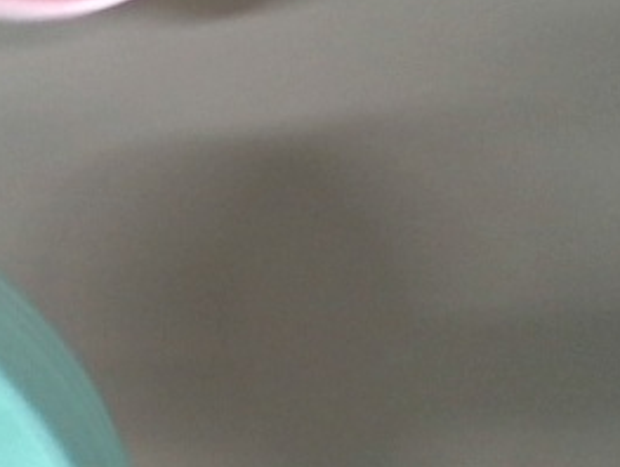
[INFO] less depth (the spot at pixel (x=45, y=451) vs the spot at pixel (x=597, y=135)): the spot at pixel (x=45, y=451)
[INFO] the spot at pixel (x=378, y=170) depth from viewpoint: 10.5 inches
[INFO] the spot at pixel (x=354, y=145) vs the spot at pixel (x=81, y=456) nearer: the spot at pixel (x=81, y=456)
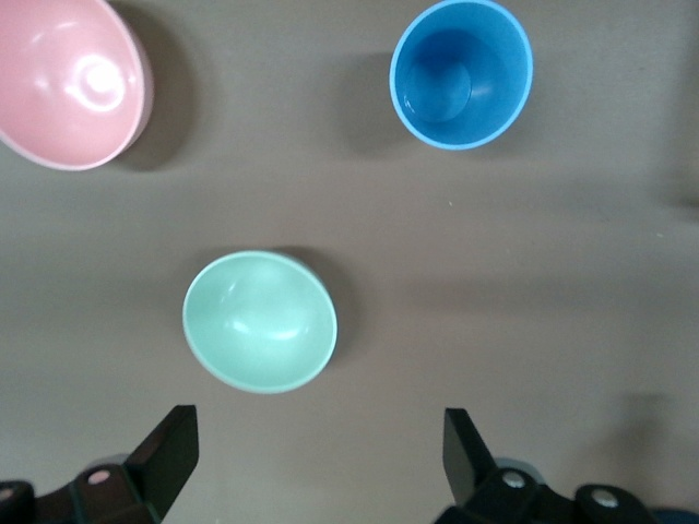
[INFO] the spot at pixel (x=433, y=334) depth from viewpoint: 16.5 inches
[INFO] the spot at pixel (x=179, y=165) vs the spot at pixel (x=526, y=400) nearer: the spot at pixel (x=179, y=165)
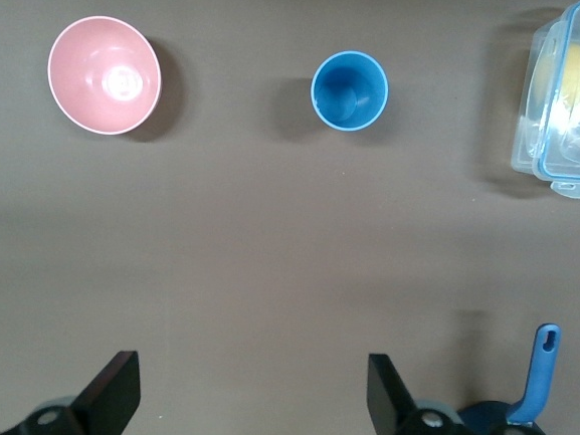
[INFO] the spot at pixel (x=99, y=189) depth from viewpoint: 21.2 inches
